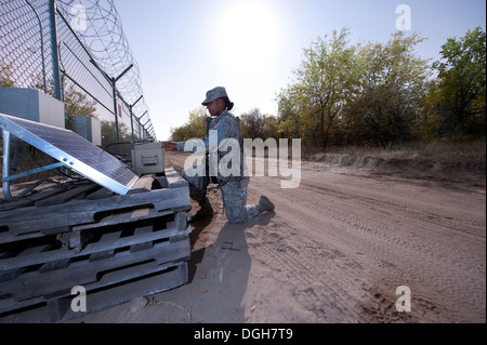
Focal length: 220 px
In camera coordinates, the gray equipment box located at 148,158 has a depth of 2.12 metres.
In camera coordinates, the camouflage trousers located at 229,197 has a depth of 1.93 metres.
In camera coordinates, point 197,147 has a depth of 1.85 metres.
In camera coordinates, point 16,92 has a depth of 1.45 metres.
In camera coordinates, point 16,280 has a depth of 1.01 metres.
In camera coordinates, point 479,274 has a depth of 0.70 metres.
The distance from the gray equipment box located at 148,158 to the camouflage trousers located at 229,197 is 0.89 metres.
Going straight from point 16,92 to point 479,274 covers 2.51 metres.
